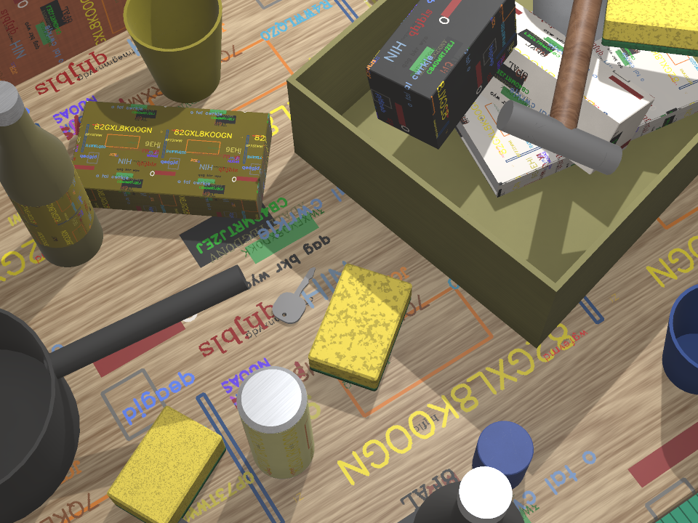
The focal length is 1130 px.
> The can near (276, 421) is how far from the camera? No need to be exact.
Approx. 83 centimetres.
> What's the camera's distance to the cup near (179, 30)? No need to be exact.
Approx. 112 centimetres.
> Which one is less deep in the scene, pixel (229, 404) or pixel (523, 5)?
Pixel (229, 404).
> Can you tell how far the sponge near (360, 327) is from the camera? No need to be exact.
Approx. 98 centimetres.
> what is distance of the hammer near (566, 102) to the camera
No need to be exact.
Approx. 96 centimetres.
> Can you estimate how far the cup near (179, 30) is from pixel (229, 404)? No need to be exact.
Approx. 39 centimetres.
